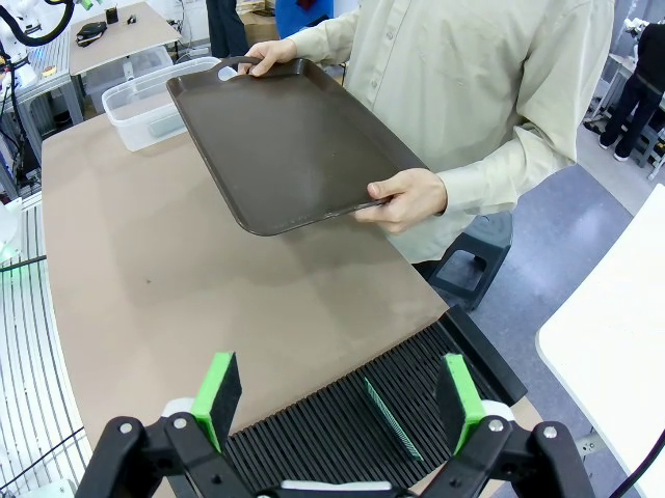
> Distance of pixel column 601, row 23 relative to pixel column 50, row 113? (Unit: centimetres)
274.3 centimetres
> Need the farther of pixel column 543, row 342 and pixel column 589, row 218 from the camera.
Pixel column 589, row 218
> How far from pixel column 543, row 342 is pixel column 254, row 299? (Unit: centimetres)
50.6 centimetres
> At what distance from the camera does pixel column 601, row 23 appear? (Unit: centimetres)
34.7 centimetres
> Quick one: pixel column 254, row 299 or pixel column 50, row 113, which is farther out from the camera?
Pixel column 50, row 113
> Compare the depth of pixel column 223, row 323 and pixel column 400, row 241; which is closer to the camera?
Pixel column 223, row 323
